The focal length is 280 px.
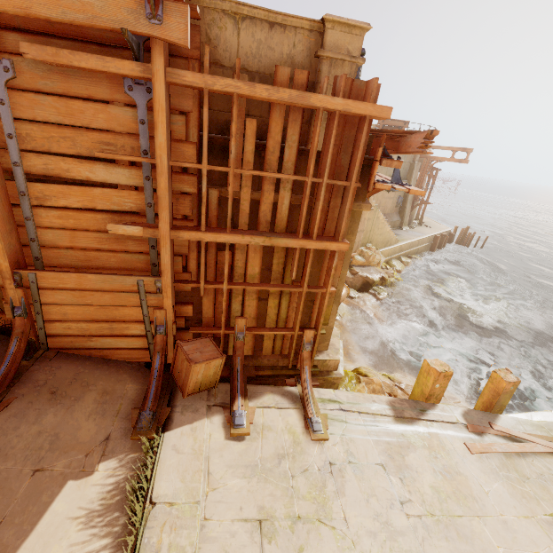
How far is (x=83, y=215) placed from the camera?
3879 millimetres

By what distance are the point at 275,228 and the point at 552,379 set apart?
14.2m

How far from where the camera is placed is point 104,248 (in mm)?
4112

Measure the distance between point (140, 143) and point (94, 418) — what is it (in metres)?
3.64

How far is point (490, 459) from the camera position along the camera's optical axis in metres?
5.21

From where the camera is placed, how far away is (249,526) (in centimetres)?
314

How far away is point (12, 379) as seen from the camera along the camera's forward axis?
12.4 ft

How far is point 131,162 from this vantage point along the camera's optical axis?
3.73m

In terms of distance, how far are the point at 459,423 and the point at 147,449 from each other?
5.77m

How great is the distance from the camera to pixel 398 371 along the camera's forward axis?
9.85 m

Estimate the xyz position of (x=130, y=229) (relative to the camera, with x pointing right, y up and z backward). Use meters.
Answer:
(-1.98, 0.64, -3.85)

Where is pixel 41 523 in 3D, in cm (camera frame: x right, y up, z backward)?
(-222, -232, -265)

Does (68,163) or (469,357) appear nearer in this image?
(68,163)

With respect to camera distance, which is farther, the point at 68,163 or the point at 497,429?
the point at 497,429

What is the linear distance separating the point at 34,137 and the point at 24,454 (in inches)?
145

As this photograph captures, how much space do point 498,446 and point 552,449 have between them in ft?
5.15

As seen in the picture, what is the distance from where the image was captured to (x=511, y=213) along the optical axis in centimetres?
6875

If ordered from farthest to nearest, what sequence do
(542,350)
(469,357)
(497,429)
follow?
(542,350) > (469,357) > (497,429)

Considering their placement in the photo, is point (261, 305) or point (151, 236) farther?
point (261, 305)

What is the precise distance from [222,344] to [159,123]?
342 centimetres

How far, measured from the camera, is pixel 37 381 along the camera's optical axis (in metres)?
3.83

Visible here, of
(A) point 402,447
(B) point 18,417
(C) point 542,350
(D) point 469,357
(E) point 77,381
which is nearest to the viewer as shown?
(B) point 18,417

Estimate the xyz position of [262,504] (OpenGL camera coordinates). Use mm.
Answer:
(-171, -2711, -3372)
